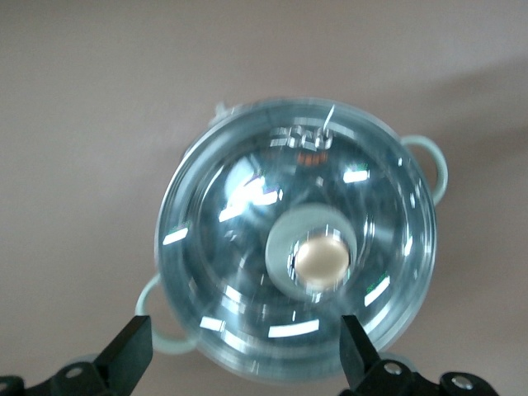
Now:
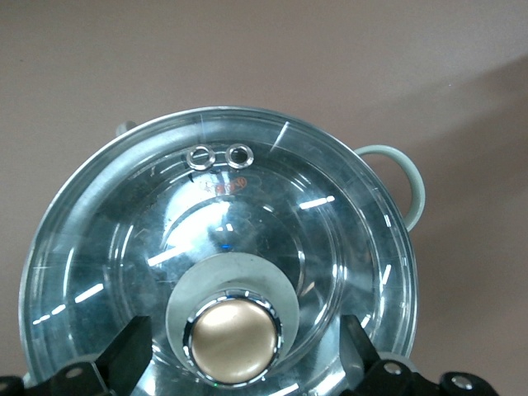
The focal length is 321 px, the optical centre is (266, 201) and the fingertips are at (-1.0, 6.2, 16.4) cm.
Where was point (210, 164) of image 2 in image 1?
[302, 140]
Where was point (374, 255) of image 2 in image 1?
[405, 219]
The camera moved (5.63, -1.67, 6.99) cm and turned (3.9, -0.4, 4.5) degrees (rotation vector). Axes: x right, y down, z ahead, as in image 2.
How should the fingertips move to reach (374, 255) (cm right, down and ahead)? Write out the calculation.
Match in image 1: (405, 219)
Lens distortion: small
Corrected for the turn = (405, 219) rotated by (-3.9, 0.4, -4.5) degrees = (410, 230)
Parallax in x = 410 − 374 = 36 px
Pixels from centre = 410 − 266 = 144 px
Depth = (focal length × move right − pixels from centre × move ahead) / parallax = (321 × 5.63 − 144 × 6.99) / 36 = (1807.23 − 1006.56) / 36 = 800.67 / 36 = 22.2 cm
Right of the camera = (x − centre x) × depth / focal length = (374 − 266) × 22.2 / 321 = 7.5 cm
Down from the camera = (y − centre y) × depth / focal length = (255 − 201) × 22.2 / 321 = 3.7 cm
From the fingertips = (right, down, depth) − fingertips = (7.5, 3.7, 22.2) − (-1.0, 6.2, 16.4) = (8.5, -2.5, 5.8) cm
Is that point where the fingertips would close? no
